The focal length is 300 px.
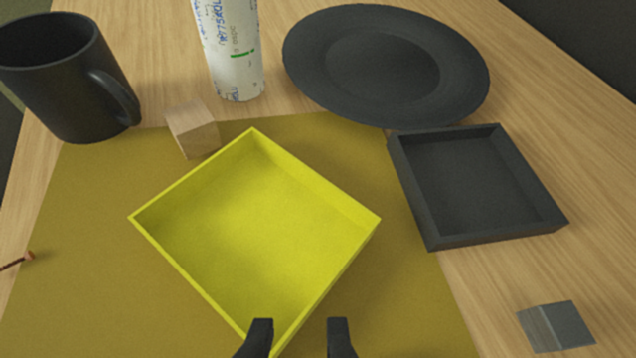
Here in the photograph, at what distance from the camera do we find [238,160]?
26.1cm

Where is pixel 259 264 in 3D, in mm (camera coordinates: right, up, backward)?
(-42, -61, -213)

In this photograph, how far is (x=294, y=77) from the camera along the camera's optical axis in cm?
31.3

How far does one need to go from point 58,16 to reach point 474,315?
15.63 inches

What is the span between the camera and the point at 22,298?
0.193 meters

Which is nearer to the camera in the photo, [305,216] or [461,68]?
[305,216]

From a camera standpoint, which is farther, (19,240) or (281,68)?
(281,68)

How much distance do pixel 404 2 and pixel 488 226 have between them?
1.238 ft

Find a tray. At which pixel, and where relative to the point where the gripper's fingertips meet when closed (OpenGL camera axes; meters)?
[257, 234], offset (-0.038, 0.017, -0.107)

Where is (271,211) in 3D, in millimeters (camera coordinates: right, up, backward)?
(-37, -26, -238)

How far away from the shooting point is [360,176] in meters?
0.266

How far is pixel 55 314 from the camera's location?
190 millimetres

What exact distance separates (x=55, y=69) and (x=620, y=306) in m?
0.440

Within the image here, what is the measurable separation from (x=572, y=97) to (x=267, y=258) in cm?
39.6

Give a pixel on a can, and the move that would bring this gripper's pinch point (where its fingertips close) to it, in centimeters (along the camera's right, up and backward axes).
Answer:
[232, 47], offset (-6.7, 17.2, -13.7)

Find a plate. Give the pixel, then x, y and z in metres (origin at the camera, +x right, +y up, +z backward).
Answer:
(386,67), at (0.081, 0.132, -0.353)

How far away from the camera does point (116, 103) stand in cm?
25.9

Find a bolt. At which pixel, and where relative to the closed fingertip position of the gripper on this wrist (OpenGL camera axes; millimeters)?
(26,256), offset (-190, 7, -83)

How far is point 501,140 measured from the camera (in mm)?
285

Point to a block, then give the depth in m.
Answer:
(555, 327), 0.183 m

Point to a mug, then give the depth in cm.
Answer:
(68, 79), 21.9 cm

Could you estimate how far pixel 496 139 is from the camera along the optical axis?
29.1 cm

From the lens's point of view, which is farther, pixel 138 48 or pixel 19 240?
pixel 138 48
